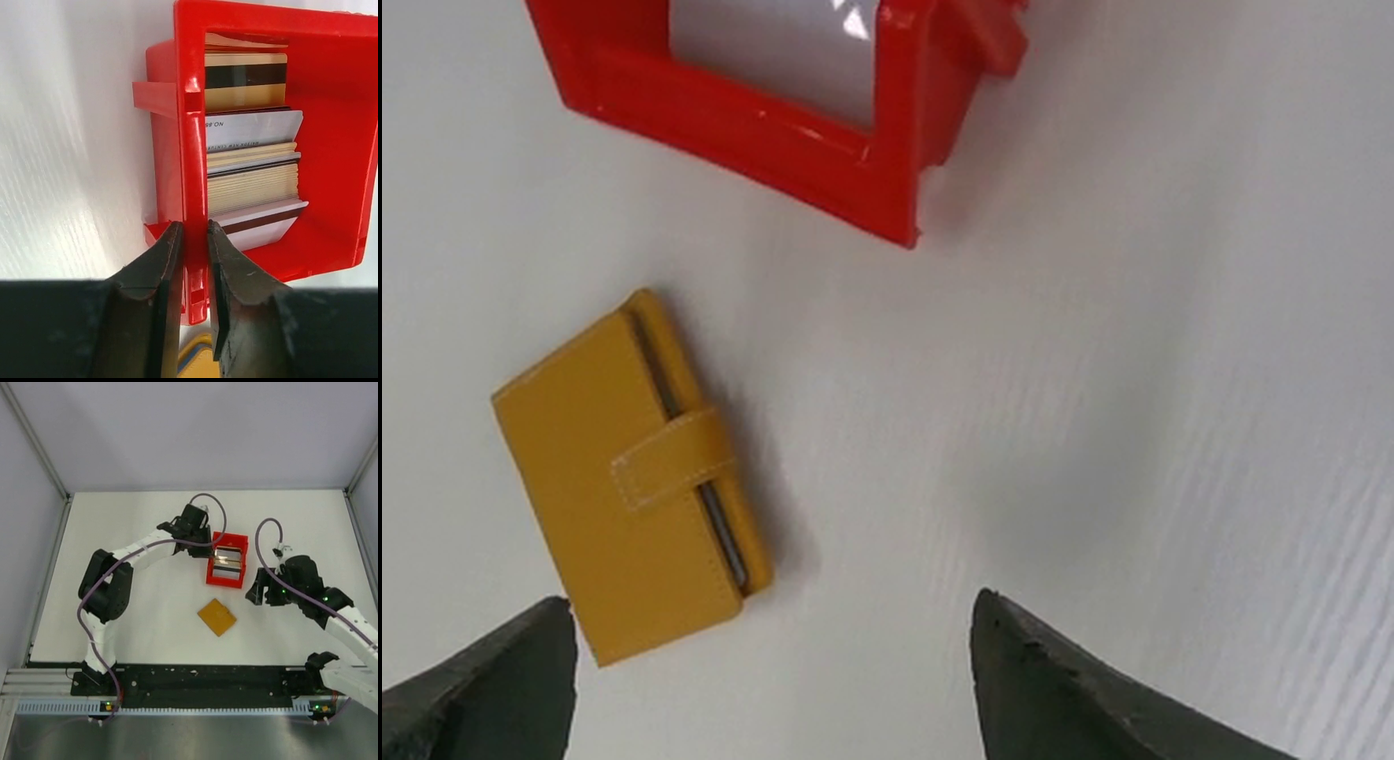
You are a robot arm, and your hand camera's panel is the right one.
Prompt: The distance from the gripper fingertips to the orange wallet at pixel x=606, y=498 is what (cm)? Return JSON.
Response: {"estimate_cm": 15.6}

